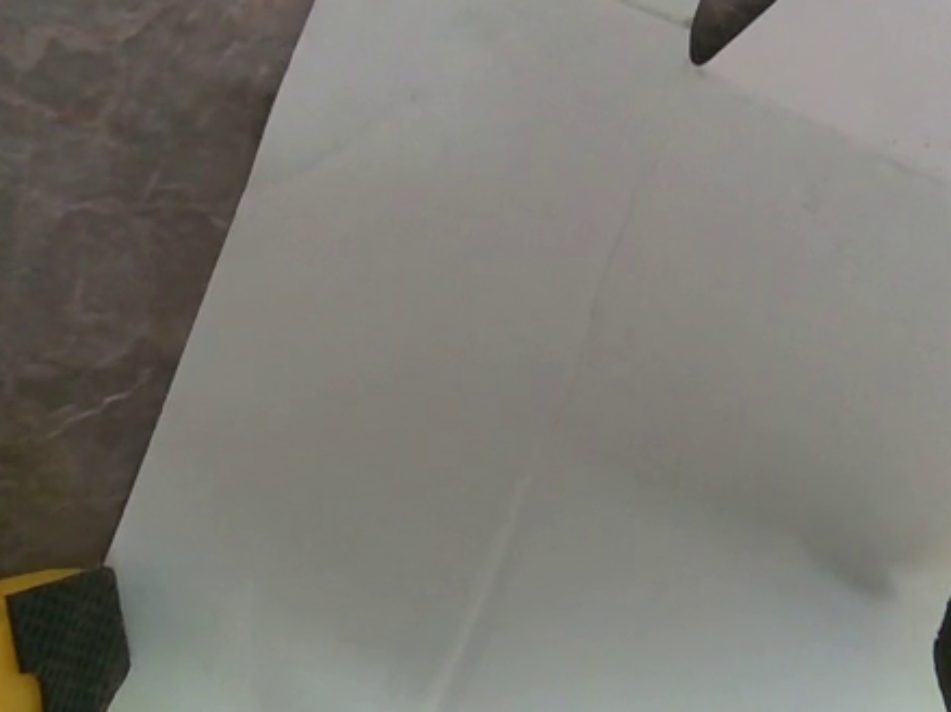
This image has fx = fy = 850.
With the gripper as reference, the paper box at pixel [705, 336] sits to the right.
